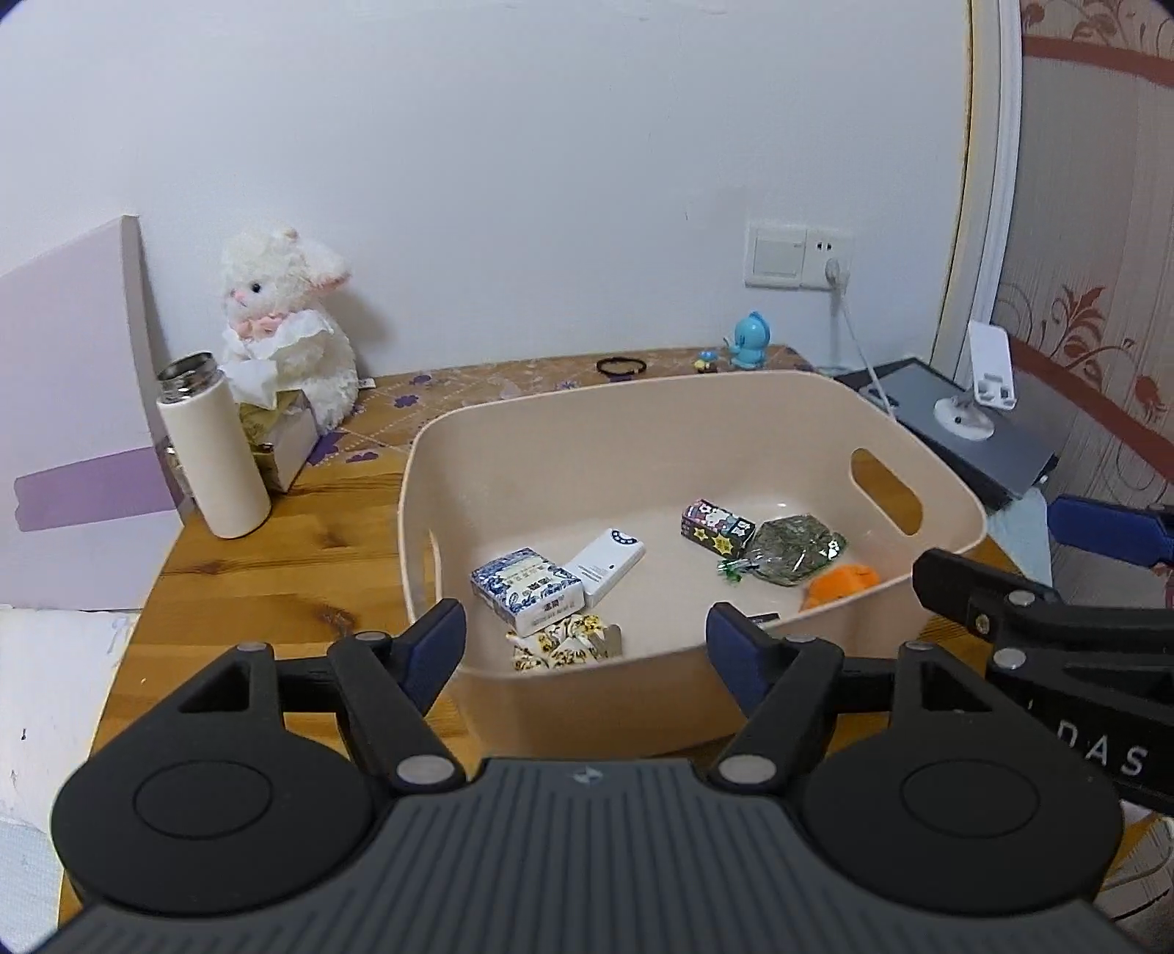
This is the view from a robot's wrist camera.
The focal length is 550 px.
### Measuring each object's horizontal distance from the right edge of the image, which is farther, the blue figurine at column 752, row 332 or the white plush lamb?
the white plush lamb

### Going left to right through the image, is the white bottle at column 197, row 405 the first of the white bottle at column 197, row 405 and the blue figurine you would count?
yes

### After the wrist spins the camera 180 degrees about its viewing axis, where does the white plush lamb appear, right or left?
right

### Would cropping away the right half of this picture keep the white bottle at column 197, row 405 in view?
yes

